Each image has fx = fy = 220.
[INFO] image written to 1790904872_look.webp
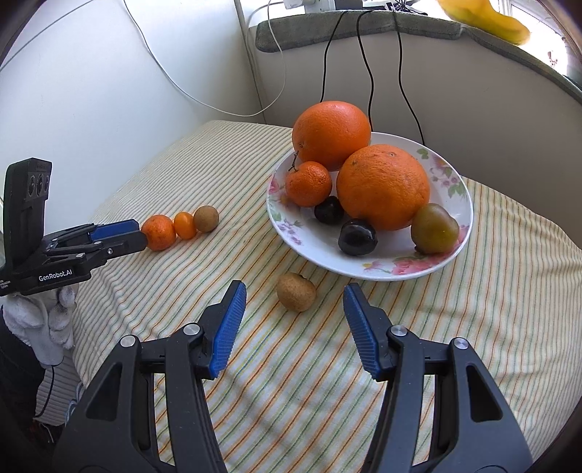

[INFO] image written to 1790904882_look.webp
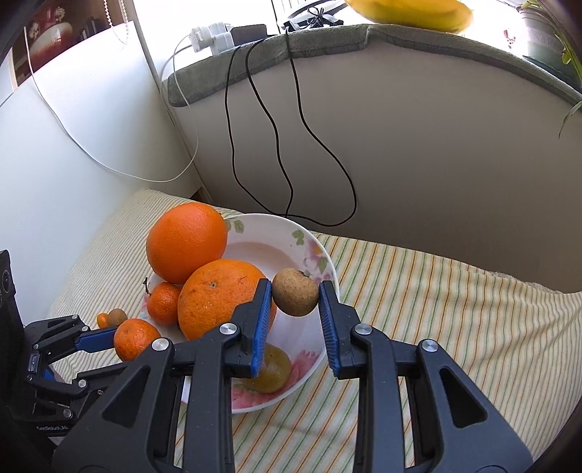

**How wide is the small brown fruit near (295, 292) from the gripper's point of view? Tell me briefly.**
The small brown fruit near (295, 292) measures 1.1 inches across.

